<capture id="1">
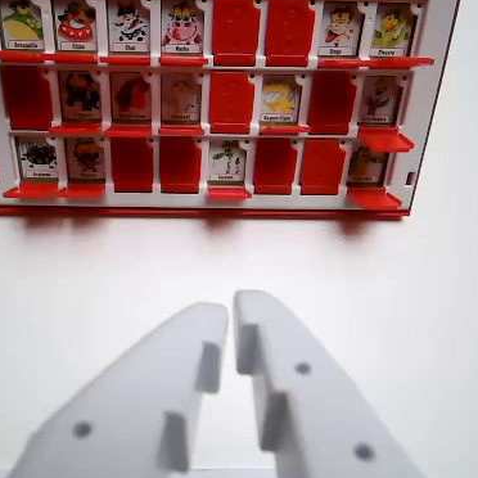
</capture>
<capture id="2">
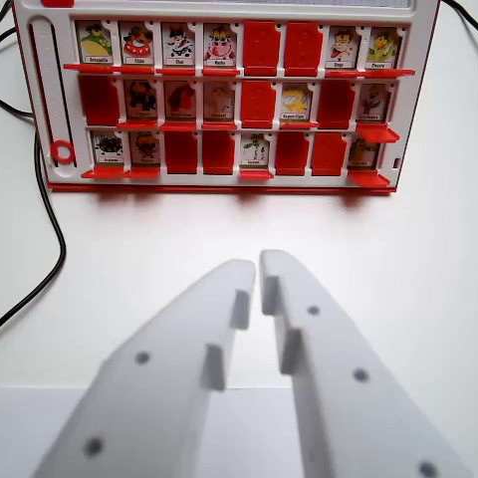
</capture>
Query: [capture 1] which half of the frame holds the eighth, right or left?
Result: right
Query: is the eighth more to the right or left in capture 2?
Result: right
